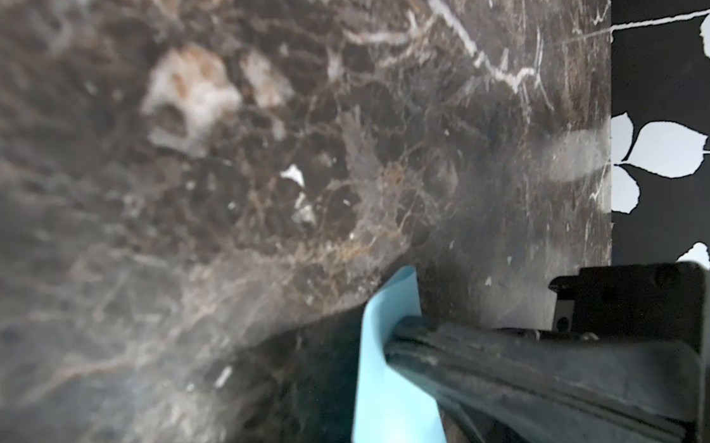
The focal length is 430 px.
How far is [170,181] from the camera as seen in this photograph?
6.3cm

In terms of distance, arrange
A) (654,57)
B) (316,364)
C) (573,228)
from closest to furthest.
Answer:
(316,364), (573,228), (654,57)

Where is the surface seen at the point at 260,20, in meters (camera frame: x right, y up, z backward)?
(-0.016, 0.032, -0.077)

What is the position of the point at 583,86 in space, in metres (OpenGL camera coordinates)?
(0.199, 0.109, -0.360)

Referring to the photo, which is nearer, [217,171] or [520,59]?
[217,171]

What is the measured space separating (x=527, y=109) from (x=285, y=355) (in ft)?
0.612

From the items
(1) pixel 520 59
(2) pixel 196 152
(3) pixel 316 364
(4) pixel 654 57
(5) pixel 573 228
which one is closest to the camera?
(2) pixel 196 152

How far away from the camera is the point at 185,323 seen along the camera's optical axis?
0.064 m

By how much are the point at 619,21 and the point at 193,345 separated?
0.713 meters

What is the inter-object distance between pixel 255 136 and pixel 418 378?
5.9 cm

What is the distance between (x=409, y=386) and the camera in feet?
0.345

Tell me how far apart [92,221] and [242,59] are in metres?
0.034

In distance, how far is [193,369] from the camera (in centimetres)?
6.5

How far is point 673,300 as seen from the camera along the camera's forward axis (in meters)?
0.111

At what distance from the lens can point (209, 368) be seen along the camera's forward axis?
2.65 inches

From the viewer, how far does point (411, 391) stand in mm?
106

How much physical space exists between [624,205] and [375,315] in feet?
2.234

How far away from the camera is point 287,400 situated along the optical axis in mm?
80

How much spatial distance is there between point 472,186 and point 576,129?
232mm

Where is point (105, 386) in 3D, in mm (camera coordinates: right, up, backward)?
(-31, -20, -56)

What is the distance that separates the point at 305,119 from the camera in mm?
85

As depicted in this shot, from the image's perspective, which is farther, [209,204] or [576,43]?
[576,43]

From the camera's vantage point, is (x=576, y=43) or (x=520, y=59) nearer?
(x=520, y=59)
